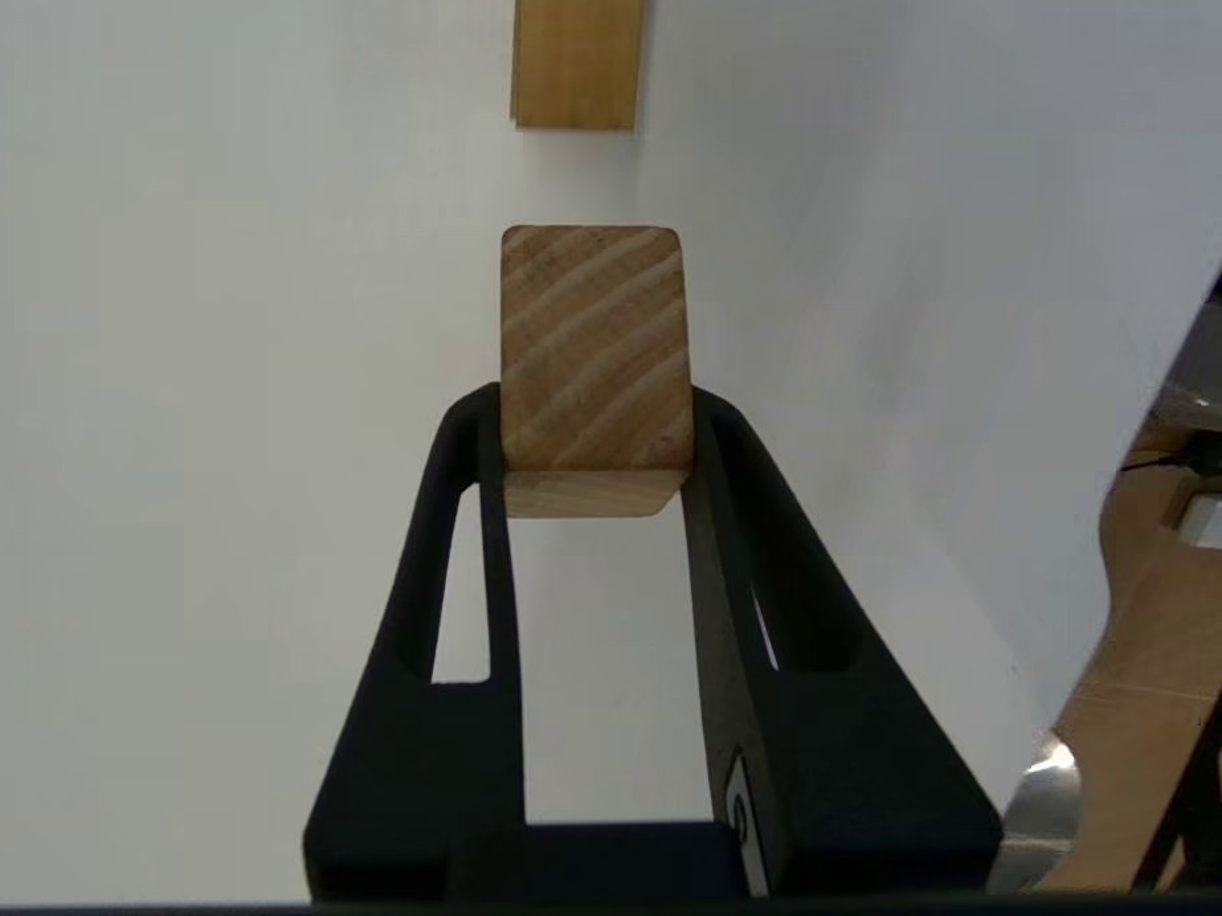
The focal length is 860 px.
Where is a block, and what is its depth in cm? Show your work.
Position in the image: (596, 384)
Opposite edges: (502, 371), (689, 371)
Span in the image = 689 - 502 = 187 px
Real span ~ 2.5 cm
Depth = focal length * real span / span in the image = 860 * 2.5 / 187 = 11.5 cm
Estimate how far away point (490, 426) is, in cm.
11.7
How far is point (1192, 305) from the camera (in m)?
0.26
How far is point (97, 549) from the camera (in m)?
0.34
